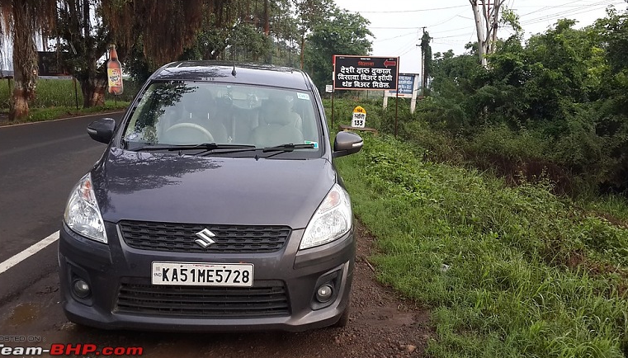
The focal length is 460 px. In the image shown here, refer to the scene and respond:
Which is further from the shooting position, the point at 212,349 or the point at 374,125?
the point at 374,125

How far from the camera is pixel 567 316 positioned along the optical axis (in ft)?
10.6

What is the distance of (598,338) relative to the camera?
2.97 m

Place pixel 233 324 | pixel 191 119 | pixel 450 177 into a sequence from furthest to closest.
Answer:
pixel 450 177 → pixel 191 119 → pixel 233 324

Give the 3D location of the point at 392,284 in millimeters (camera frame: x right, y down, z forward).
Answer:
(664, 890, 3870)

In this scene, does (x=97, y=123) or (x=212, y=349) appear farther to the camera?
(x=97, y=123)

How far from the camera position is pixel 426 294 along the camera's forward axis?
11.8 ft

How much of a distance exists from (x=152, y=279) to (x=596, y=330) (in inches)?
116

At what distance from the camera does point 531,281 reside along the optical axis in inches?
148

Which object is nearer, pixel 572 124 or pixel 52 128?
pixel 572 124

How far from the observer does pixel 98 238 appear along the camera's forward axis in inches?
100

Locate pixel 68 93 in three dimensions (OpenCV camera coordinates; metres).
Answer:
(-14.43, -5.03, 27.12)

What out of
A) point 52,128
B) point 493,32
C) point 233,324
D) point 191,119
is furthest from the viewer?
point 493,32

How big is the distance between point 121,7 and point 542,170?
599 inches

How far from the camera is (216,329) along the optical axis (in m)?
2.51

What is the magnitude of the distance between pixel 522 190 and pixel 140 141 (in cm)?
698

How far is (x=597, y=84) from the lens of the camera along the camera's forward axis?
1373 cm

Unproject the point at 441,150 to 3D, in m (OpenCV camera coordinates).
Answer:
(3.46, -0.77, 12.43)

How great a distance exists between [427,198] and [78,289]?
488 cm

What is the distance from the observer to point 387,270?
13.5 feet

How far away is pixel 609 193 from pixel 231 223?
38.7 feet

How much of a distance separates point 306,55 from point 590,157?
163ft

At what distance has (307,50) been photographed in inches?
2312
